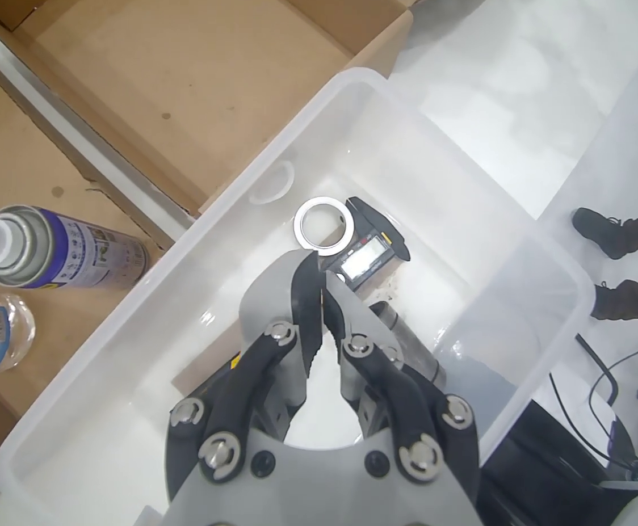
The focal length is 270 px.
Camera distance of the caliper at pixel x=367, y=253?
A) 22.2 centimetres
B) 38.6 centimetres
A) 22.2 centimetres
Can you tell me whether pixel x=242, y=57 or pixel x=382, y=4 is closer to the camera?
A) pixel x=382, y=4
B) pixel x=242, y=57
A) pixel x=382, y=4
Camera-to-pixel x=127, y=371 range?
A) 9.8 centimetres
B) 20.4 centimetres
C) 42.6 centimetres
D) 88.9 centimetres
B) 20.4 centimetres
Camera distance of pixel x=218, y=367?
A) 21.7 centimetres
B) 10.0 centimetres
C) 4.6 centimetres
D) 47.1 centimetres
A) 21.7 centimetres
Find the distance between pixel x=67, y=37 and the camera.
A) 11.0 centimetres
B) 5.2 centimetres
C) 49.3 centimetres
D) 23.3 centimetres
D) 23.3 centimetres
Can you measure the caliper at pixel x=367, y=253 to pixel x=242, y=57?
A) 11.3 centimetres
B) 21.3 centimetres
B) 21.3 centimetres
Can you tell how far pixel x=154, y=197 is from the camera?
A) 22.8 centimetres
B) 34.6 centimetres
A) 22.8 centimetres
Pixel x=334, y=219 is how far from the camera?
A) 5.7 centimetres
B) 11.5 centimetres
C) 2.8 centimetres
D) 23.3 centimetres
D) 23.3 centimetres
